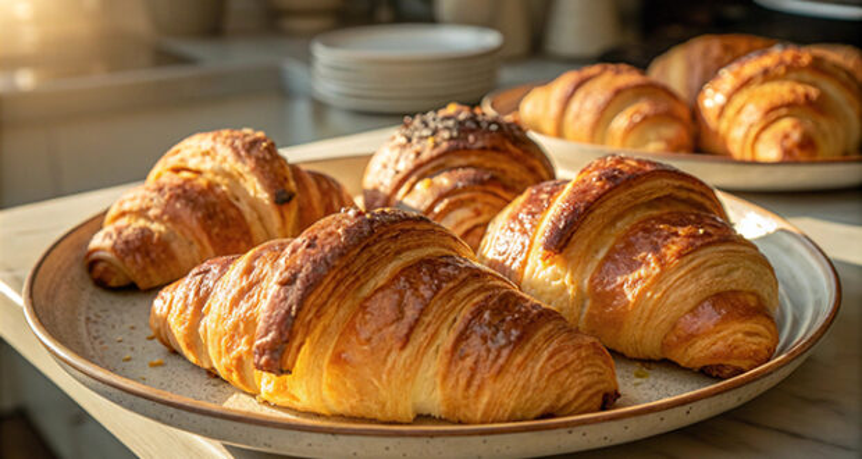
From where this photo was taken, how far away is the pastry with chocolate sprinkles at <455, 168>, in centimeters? The depth is 67.8 cm.
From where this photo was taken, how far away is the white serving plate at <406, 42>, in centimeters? The depth is 111.8 cm.
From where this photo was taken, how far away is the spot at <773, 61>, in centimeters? The depth is 80.3 cm.
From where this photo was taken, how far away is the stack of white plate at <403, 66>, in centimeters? The depth is 99.6 cm.
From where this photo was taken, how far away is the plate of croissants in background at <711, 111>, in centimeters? The depth is 82.1 cm.
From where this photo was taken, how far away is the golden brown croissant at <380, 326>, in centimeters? The depth is 52.9 cm.
